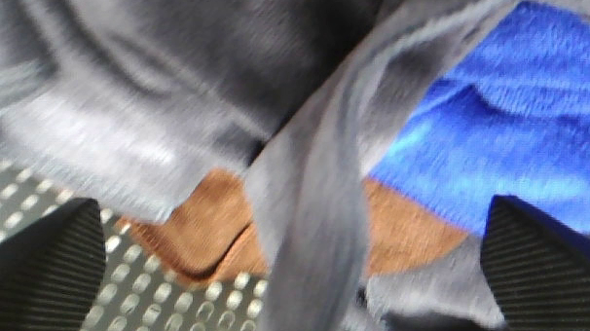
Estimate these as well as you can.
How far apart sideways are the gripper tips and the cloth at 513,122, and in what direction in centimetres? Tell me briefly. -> Just about 6.9 cm right.
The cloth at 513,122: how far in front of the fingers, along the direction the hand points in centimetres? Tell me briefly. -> About 3.7 cm, forward only.
